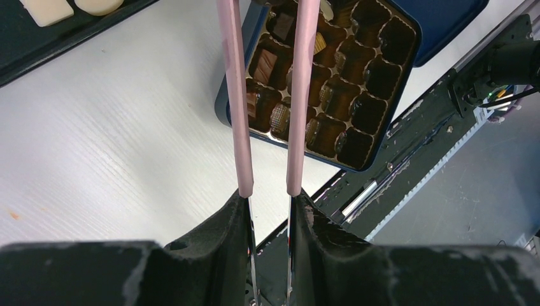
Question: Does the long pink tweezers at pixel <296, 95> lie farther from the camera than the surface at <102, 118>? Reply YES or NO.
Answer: NO.

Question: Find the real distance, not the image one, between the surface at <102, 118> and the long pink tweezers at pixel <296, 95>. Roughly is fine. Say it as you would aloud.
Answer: Twenty-three centimetres.

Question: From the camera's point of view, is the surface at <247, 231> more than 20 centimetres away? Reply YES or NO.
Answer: NO.

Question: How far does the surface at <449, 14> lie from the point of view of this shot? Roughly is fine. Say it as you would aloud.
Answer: Thirty-nine centimetres.

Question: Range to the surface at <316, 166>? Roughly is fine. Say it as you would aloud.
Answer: Thirty-six centimetres.

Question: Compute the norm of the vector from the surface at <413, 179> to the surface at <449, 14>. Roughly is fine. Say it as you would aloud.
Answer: Twenty-five centimetres.

